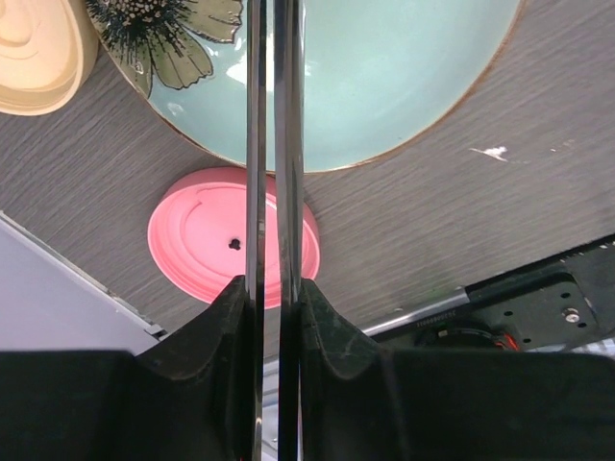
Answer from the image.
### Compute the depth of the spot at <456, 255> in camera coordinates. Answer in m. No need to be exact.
0.31 meters

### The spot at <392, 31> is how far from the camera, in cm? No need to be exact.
20 centimeters

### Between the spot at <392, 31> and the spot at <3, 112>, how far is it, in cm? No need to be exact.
24 centimeters

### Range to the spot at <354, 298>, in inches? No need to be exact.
14 inches

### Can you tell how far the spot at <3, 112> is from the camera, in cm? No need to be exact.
25 centimeters

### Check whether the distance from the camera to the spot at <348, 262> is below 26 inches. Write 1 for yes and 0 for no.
1

